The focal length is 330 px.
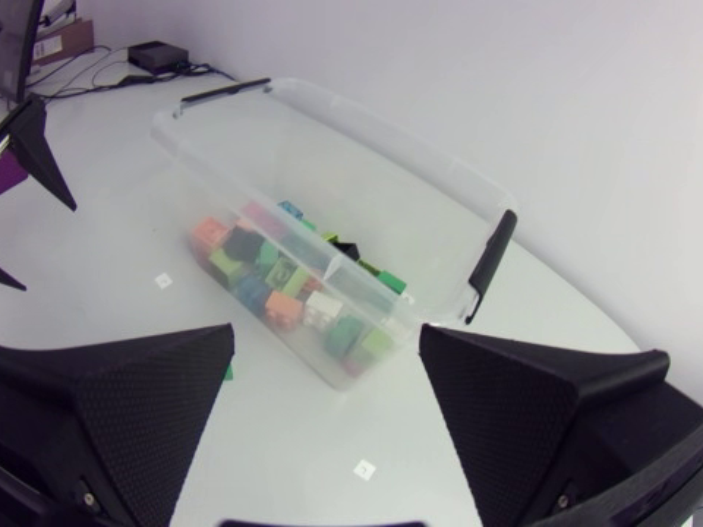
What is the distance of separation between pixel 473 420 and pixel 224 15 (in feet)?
3.134

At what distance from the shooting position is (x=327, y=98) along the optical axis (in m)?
0.323

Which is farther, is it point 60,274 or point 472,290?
point 60,274

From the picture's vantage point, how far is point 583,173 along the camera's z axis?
1.387 ft

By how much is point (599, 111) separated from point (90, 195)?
2.524 feet

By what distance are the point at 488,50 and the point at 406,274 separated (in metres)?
0.377

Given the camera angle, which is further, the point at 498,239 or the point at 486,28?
the point at 486,28

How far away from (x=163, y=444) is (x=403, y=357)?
0.996 ft

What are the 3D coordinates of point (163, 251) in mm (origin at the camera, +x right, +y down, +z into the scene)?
(-222, -13, 350)

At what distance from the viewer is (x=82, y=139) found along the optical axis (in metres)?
0.451

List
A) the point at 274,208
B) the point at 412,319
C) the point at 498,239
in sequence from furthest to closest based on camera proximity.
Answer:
1. the point at 498,239
2. the point at 274,208
3. the point at 412,319

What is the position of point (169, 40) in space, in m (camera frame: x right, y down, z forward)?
(-0.608, -0.753, 0.813)

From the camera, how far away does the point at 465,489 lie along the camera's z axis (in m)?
0.255

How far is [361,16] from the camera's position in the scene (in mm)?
487

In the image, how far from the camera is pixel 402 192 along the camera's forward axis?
0.326 metres

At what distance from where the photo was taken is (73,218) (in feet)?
1.109

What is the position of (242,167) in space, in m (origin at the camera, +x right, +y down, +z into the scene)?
(-0.121, -0.107, 0.348)

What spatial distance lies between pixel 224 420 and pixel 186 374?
8.61 inches

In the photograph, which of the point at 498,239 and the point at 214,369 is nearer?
the point at 214,369

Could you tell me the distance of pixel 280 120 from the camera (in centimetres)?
35.3

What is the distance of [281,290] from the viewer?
24.9cm

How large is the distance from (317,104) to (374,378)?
293 mm

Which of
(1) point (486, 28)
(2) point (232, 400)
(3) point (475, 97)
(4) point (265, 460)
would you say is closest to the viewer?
(4) point (265, 460)
